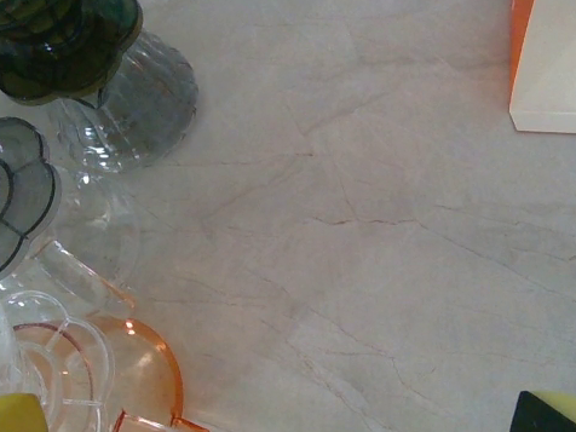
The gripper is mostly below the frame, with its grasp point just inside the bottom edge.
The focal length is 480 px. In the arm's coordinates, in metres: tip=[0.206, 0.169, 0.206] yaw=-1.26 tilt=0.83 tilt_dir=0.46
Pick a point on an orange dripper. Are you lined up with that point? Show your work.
Orange dripper: pixel (96, 410)
Going straight down, the gripper lands at: (334, 416)
Offset right in the picture: about -0.102 m
Offset up in the picture: about 0.003 m
Picture right, in the arm's axes = (cos(yaw), sin(yaw)) = (cos(-1.26), sin(-1.26)) = (0.306, -0.952)
Picture up, in the arm's axes = (-sin(yaw), cos(yaw)) = (0.952, 0.306)
Move = offset right * picture right + offset up * picture up = -0.102 * (0.306, -0.952) + 0.003 * (0.952, 0.306) = (-0.028, 0.098) m
Target = tip + move = (0.206, 0.169) + (-0.028, 0.098) = (0.178, 0.267) m
Distance to move = sqrt((-0.028)^2 + 0.098^2) = 0.102 m
Lined up (within 0.02 m)? 0.102 >= 0.02, so no
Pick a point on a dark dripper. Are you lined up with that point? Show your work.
Dark dripper: pixel (47, 0)
Going straight down, the gripper lands at: (334, 416)
Offset right in the picture: about -0.116 m
Offset up in the picture: about 0.183 m
Picture right, in the arm's axes = (cos(yaw), sin(yaw)) = (cos(-1.26), sin(-1.26)) = (0.306, -0.952)
Picture up, in the arm's axes = (-sin(yaw), cos(yaw)) = (0.952, 0.306)
Move = offset right * picture right + offset up * picture up = -0.116 * (0.306, -0.952) + 0.183 * (0.952, 0.306) = (0.139, 0.166) m
Target = tip + move = (0.206, 0.169) + (0.139, 0.166) = (0.345, 0.335) m
Distance to move = sqrt(0.139^2 + 0.166^2) = 0.217 m
Lined up (within 0.02 m)? 0.217 >= 0.02, so no
